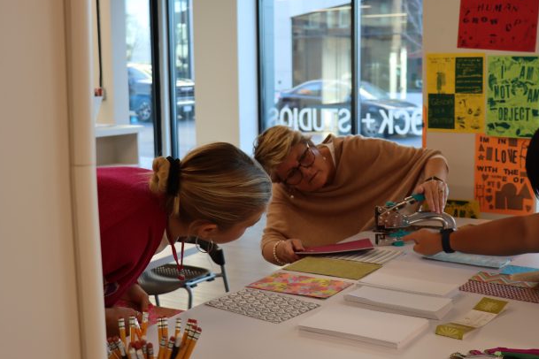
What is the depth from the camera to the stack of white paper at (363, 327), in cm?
149.7
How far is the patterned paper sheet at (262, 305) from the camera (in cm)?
168.4
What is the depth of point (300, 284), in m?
1.852
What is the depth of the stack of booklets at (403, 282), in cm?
178.3
